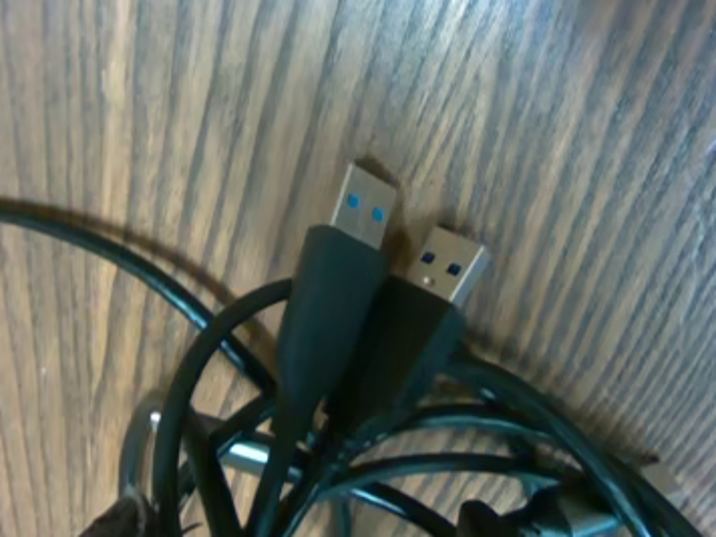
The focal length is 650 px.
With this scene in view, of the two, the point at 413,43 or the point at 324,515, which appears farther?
the point at 324,515

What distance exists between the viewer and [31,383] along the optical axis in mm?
184

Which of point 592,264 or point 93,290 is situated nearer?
point 592,264

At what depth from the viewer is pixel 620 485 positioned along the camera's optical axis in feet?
0.406

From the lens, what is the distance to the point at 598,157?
0.383 ft

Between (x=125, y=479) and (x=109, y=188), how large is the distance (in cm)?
9.3

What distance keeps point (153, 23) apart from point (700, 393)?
12.9 centimetres

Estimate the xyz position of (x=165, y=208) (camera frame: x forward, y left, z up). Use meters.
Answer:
(0.145, 0.043, 0.014)

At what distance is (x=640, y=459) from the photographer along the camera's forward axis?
141 millimetres

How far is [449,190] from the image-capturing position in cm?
12.6

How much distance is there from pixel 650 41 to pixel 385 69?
0.142 ft

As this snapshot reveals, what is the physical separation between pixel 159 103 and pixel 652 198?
0.096 metres

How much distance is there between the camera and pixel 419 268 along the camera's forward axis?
12.9 cm

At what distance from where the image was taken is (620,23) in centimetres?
10.7

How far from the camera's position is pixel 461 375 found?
0.425ft

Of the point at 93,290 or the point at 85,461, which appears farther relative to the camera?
the point at 85,461

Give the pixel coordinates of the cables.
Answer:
(344,477)

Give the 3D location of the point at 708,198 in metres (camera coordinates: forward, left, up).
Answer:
(0.115, -0.060, 0.012)
